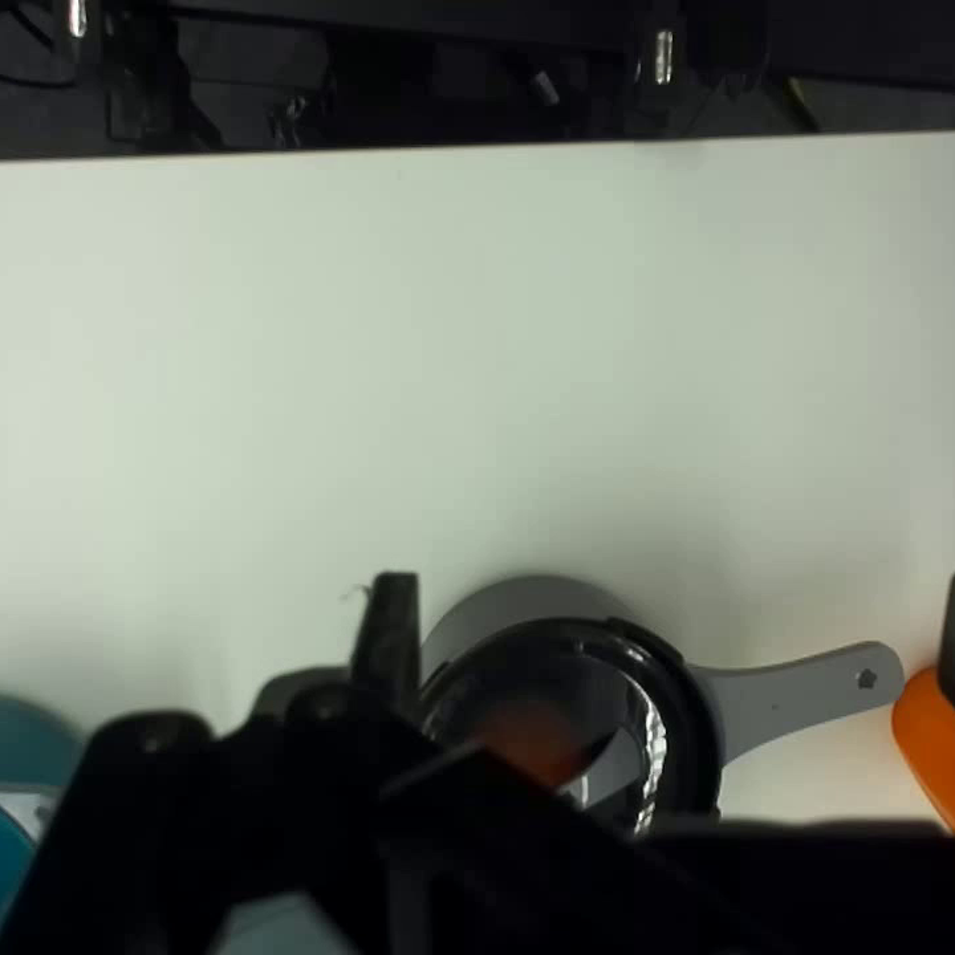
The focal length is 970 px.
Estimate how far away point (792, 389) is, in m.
0.42
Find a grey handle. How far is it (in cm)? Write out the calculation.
Location: (783, 698)
Edges: (714, 713), (890, 649)
Apparent size = √((890 − 714)² + (713 − 649)²) = 187 px
Physical size ≈ 7.3 cm
Depth = focal length × physical size / apparent size = 970 × 7.3 / 187 = 37.9 cm
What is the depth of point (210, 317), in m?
0.40
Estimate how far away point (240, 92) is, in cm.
105.9
